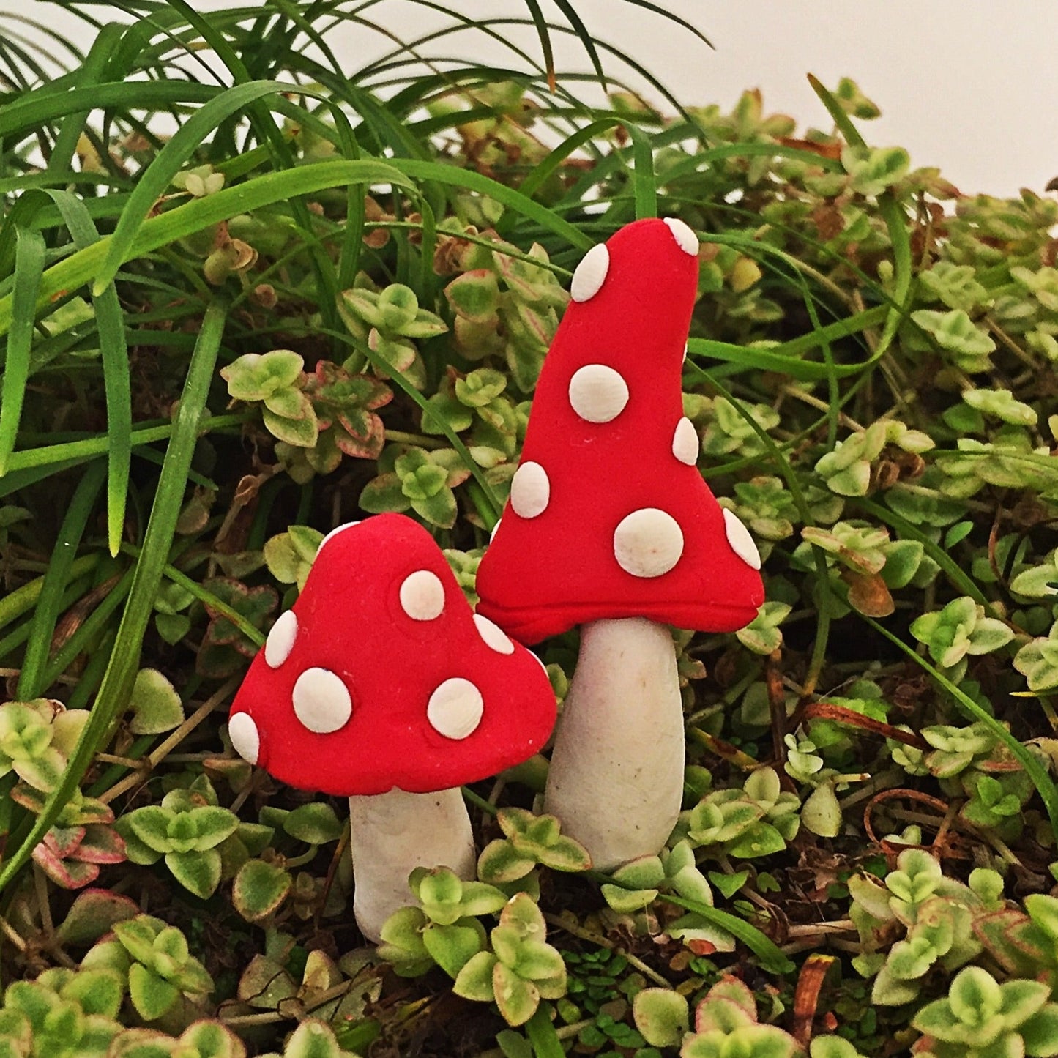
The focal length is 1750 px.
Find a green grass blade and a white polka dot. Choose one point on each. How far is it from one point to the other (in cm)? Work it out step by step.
Green grass blade: pixel (110, 373), depth ~ 21.8 cm
White polka dot: pixel (648, 543), depth ~ 20.9 cm
Offset in the image plane ~ 7.0 cm
Depth offset = 21.8 - 20.9 = 0.9 cm
Straight-line distance = sqrt(offset in the image plane**2 + depth offset**2) = sqrt(7.0**2 + 0.9**2) = 7.1 cm
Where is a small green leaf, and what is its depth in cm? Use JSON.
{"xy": [154, 703], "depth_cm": 23.5}
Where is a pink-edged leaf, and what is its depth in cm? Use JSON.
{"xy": [95, 915], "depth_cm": 21.9}
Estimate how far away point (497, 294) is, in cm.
27.4
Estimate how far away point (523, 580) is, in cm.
21.4
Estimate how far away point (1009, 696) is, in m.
0.26
